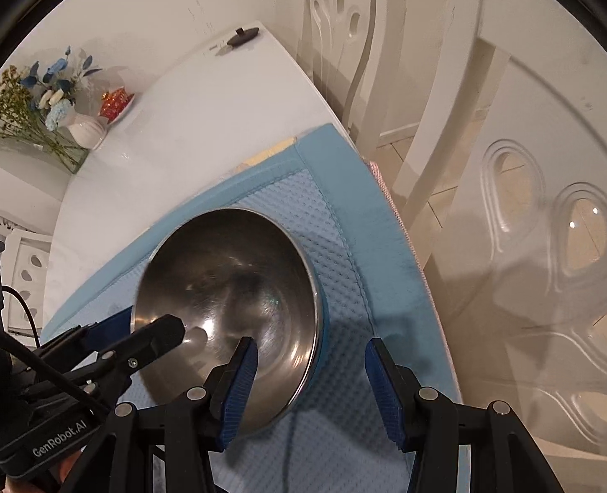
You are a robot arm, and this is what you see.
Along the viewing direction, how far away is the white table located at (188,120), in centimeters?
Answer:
I'd estimate 34 centimeters.
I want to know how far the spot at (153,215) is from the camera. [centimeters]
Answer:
The camera is 27 centimeters from the spot at (153,215).
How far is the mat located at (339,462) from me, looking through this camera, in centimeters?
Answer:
About 11 centimeters.
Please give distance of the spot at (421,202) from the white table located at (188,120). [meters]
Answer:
My estimate is 0.34 meters.
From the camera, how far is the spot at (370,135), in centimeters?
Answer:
The camera is 36 centimeters from the spot at (370,135).
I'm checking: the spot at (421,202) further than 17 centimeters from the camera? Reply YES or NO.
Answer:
YES
